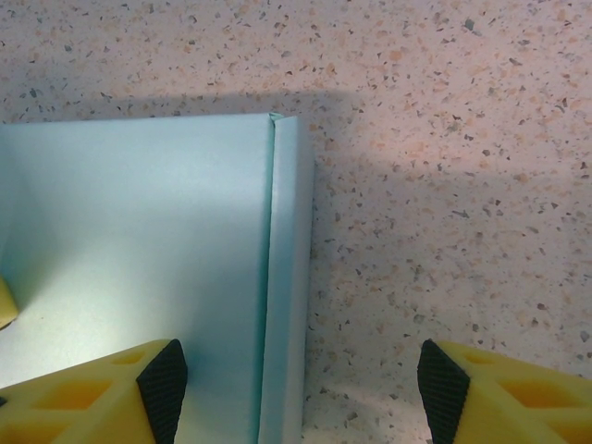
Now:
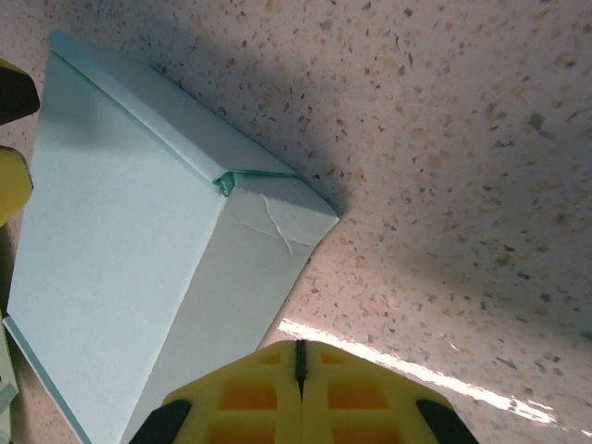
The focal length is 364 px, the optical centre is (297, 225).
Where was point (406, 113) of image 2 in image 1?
[373, 19]
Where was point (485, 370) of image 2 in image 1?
[443, 225]
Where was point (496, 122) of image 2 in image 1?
[441, 25]
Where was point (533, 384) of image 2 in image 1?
[482, 228]
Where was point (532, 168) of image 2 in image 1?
[469, 57]
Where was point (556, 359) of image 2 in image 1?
[497, 202]
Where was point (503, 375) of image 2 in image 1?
[459, 225]
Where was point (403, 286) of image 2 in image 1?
[370, 161]
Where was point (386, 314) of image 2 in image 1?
[353, 190]
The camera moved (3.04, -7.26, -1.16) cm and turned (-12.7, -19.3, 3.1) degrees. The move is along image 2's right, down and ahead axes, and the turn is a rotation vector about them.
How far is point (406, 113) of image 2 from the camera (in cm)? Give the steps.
Match in image 1: (373, 19)
Lens distortion: small
With the camera's turn undone = (373, 19) rotated by (12.7, 19.3, -3.1) degrees = (529, -162)
Parallax in y = -162 - 113 = -275 px
Pixels from centre = -162 - 225 = -387 px
Depth = (focal length * move down - pixels from centre * move ahead) / parallax = (364 * (-7.26) - (-387) * (-1.16)) / (-275) = (-2642.64 - 448.92) / (-275) = -3091.56 / (-275) = 11.2 cm
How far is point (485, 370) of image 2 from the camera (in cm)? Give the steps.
Match in image 1: (443, 225)
Lens distortion: small
With the camera's turn undone = (443, 225) rotated by (12.7, 19.3, -3.1) degrees = (621, 118)
Parallax in y = 118 - 370 = -252 px
Pixels from centre = 118 - 225 = -107 px
Depth = (focal length * move down - pixels from centre * move ahead) / parallax = (364 * (-7.26) - (-107) * (-1.16)) / (-252) = (-2642.64 - 124.12) / (-252) = -2766.76 / (-252) = 11.0 cm
